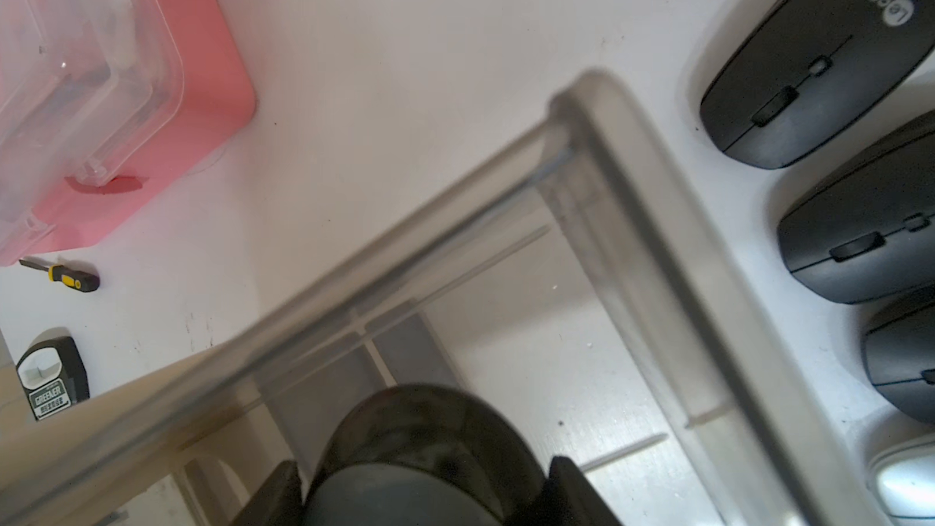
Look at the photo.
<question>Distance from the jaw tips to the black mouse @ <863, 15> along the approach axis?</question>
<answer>124 mm</answer>
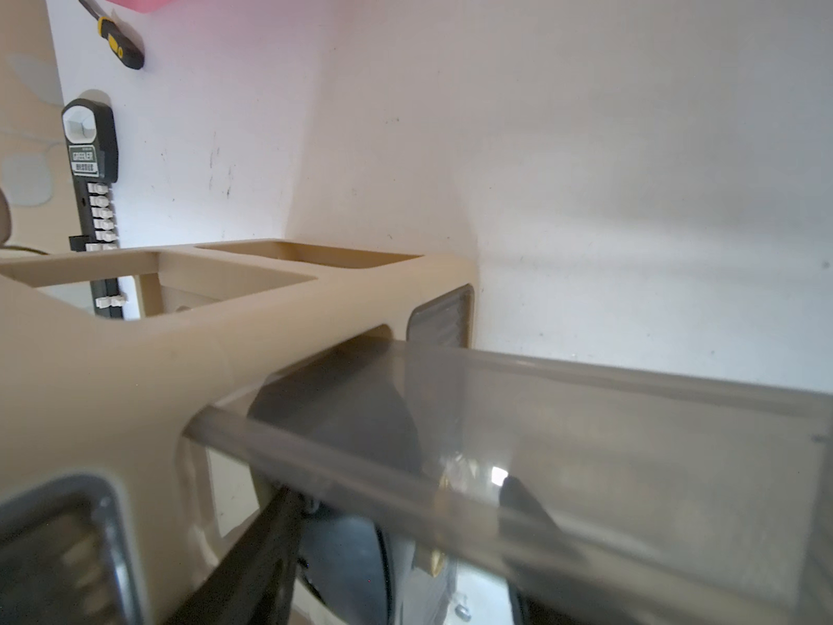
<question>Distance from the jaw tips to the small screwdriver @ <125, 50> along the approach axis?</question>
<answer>272 mm</answer>
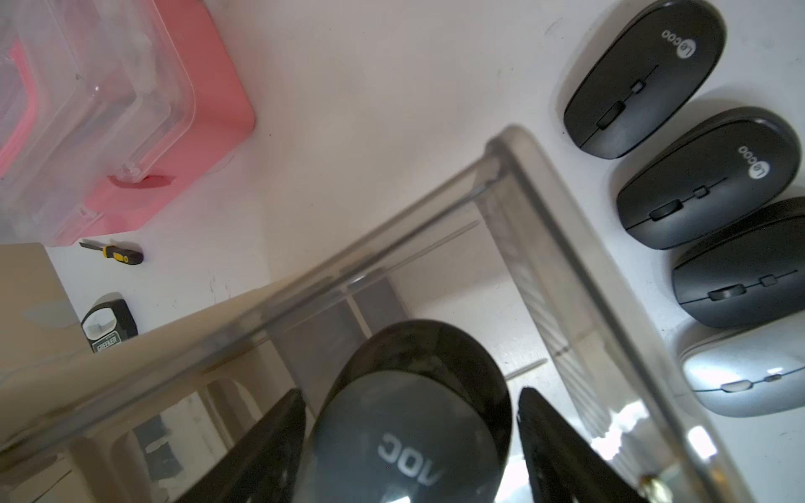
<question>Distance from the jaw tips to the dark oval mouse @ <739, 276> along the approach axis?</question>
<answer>92 mm</answer>
